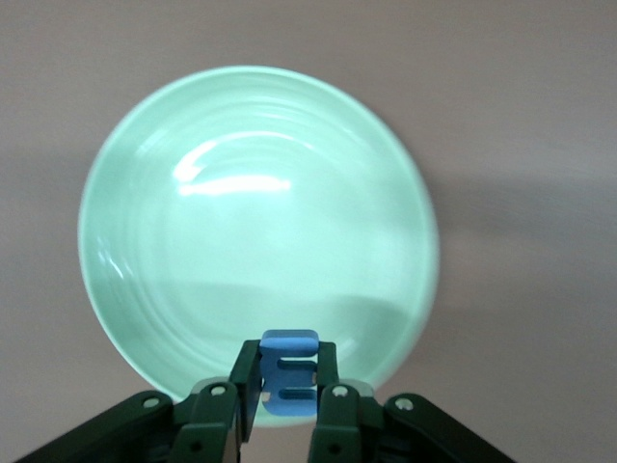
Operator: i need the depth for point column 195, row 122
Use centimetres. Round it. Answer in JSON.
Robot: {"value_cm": 22}
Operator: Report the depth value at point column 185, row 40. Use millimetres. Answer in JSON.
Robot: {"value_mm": 221}
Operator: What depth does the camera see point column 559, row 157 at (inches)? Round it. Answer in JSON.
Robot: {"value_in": 8}
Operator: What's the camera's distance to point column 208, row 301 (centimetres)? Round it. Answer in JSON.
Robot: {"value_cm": 24}
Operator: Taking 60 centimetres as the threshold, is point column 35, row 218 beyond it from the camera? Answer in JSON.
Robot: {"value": false}
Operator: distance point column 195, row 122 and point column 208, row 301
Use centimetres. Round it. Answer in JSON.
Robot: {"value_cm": 11}
